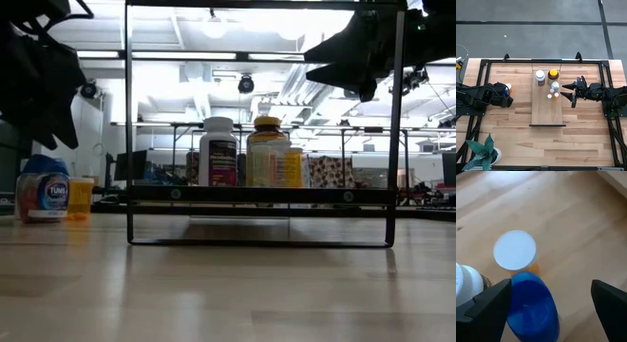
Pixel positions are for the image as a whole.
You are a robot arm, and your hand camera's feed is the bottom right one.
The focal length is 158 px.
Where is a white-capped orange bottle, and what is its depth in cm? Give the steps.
Pixel: (515, 251)
Endpoints: (493, 253), (535, 252)
Span in the image = √((535 - 493)² + (253 - 252)²) = 42 px
Actual span ≈ 4.5 cm
Depth = focal length × actual span / span in the image = 158 × 4.5 / 42 = 16.9 cm
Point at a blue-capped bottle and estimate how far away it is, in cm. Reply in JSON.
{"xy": [532, 309], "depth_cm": 10.7}
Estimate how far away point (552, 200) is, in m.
0.267
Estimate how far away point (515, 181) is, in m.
0.285
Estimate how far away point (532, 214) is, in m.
0.260
